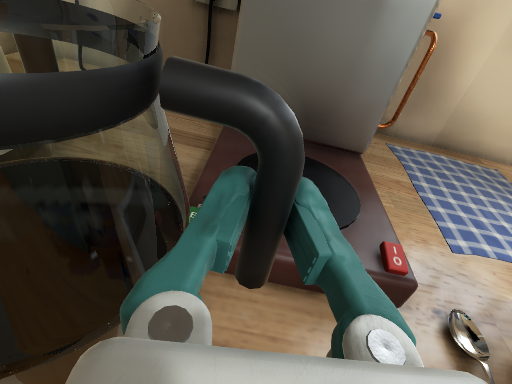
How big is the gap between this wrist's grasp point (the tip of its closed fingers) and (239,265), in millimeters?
34

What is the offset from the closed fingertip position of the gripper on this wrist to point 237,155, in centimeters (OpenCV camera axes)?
(-2.6, -4.4, 21.3)

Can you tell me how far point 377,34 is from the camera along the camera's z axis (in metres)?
0.32

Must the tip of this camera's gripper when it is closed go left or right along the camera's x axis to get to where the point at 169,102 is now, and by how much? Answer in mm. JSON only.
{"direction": "left", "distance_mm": 29}

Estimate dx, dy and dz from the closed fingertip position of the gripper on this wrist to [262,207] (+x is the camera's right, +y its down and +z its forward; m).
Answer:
(-0.002, 0.005, -0.023)

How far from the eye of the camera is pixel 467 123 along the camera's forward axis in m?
0.59

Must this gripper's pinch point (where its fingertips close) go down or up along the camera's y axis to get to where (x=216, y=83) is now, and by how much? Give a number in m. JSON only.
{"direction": "up", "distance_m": 0.030}

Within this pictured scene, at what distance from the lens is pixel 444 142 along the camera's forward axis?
0.62 metres

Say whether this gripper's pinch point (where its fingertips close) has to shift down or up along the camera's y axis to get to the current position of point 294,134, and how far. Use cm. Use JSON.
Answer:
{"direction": "up", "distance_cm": 1.7}

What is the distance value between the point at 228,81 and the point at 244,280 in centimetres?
8.3

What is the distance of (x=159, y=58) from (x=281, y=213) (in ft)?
0.21

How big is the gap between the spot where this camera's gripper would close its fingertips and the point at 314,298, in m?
0.16

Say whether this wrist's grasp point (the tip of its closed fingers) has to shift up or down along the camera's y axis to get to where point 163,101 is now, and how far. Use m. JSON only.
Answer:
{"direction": "up", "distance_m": 0.026}

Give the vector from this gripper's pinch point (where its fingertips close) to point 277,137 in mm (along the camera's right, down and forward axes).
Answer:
(2, -16, -40)

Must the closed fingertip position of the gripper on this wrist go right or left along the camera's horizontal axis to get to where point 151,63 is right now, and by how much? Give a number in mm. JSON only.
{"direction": "left", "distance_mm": 35}

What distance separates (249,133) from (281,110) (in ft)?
0.04

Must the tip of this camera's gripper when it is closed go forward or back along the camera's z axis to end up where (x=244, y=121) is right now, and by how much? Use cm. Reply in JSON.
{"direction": "back", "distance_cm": 4.2}

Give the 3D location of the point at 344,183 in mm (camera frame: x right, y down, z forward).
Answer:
(103, -10, 329)

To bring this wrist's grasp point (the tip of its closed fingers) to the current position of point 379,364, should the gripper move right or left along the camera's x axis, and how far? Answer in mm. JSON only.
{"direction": "right", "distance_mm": 18}

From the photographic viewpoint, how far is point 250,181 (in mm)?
108
